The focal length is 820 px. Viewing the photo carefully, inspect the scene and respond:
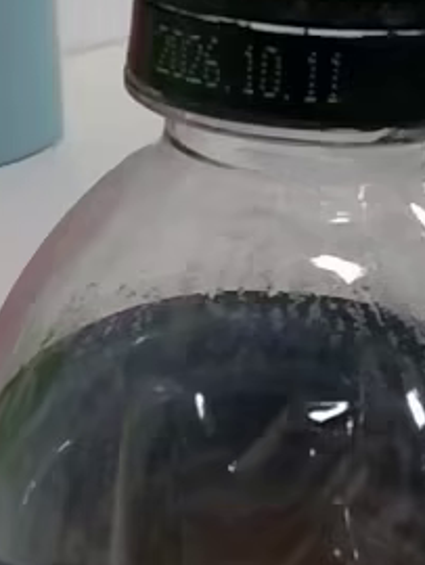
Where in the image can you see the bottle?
[277,471]

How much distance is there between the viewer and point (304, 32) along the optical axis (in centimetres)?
8.5

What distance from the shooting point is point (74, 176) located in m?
0.48

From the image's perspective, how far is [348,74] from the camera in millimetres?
87

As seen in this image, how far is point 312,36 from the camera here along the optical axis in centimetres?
8.5

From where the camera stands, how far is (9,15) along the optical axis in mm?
457
